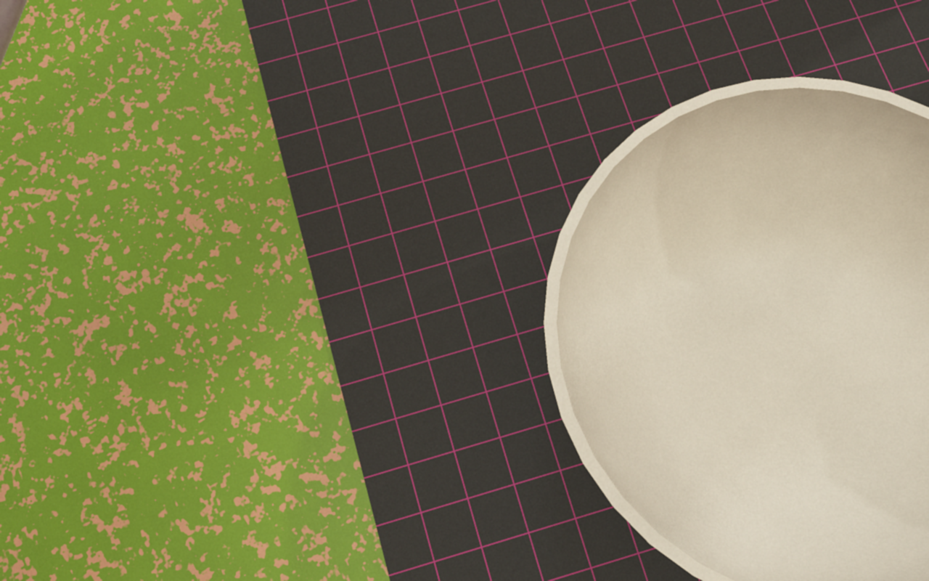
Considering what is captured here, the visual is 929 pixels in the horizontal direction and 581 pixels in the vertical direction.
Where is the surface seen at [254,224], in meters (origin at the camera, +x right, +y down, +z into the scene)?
(-0.062, -0.020, 0.249)

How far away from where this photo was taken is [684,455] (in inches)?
8.74

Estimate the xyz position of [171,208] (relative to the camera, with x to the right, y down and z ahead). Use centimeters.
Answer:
(-8.7, -2.5, 25.0)

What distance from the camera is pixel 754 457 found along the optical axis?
22.3 centimetres

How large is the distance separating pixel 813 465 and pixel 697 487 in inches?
1.30

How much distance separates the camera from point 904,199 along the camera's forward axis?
228 millimetres

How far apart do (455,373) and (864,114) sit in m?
0.128

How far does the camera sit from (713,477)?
0.220 m

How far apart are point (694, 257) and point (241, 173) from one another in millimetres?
136

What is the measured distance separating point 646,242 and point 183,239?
0.134 meters

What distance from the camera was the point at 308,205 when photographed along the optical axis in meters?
0.249

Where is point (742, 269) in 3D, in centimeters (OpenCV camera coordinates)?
(7.8, -0.6, 23.7)

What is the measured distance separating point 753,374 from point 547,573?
77 millimetres

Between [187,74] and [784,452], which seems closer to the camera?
[784,452]

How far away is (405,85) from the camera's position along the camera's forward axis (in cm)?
25.8

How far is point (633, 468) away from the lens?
0.692ft

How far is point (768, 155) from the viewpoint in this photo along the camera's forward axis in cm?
23.2

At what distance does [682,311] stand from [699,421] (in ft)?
0.100

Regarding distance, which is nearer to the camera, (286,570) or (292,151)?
(286,570)

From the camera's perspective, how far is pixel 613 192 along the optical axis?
0.219m

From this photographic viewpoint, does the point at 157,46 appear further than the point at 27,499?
Yes
